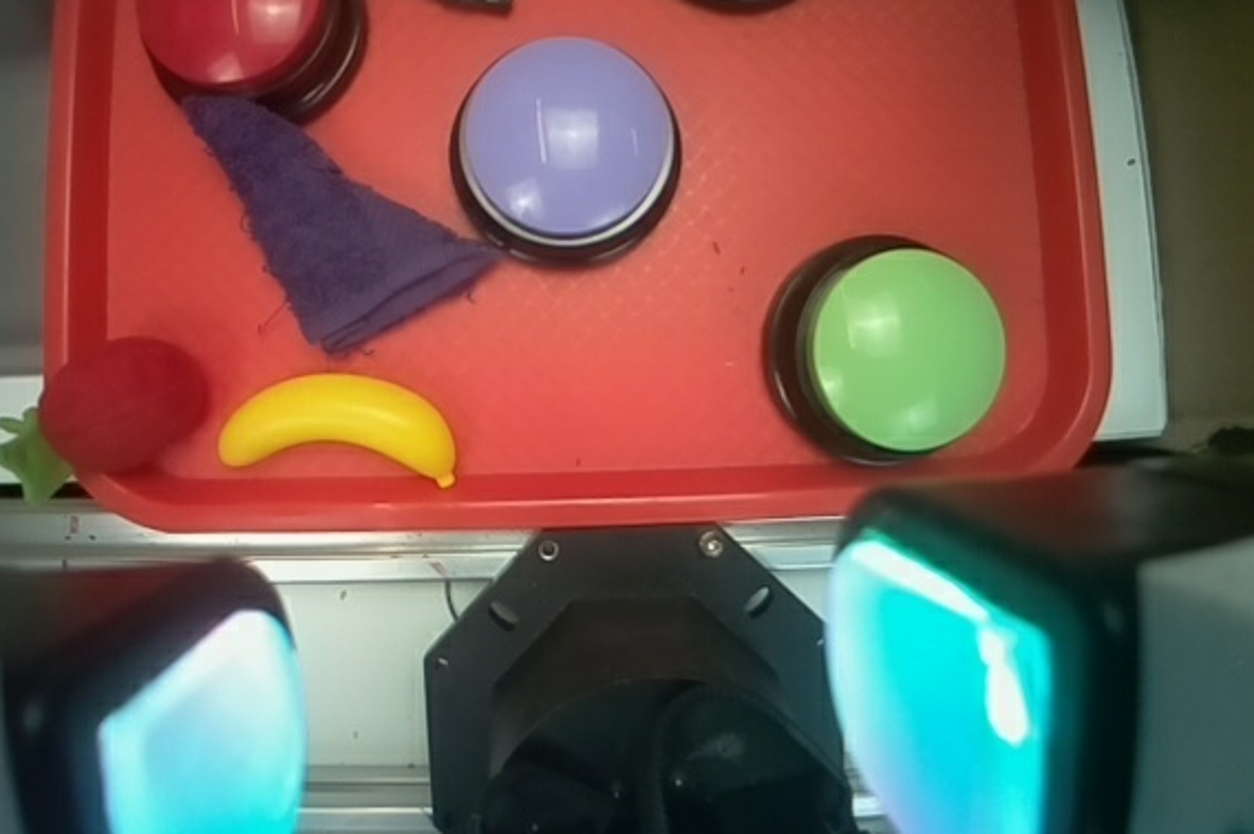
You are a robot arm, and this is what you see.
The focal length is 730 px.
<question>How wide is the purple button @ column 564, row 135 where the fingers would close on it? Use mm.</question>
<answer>Somewhere near 79 millimeters.</answer>
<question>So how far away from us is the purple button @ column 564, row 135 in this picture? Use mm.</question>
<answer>250 millimeters, roughly.</answer>
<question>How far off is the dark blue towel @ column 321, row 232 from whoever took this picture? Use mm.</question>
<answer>267 millimeters.</answer>
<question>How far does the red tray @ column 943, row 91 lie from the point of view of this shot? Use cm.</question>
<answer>Its depth is about 29.4 centimeters.</answer>
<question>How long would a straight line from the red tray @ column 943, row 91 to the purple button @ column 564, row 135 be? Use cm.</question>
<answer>Around 16.6 centimeters, point to point.</answer>
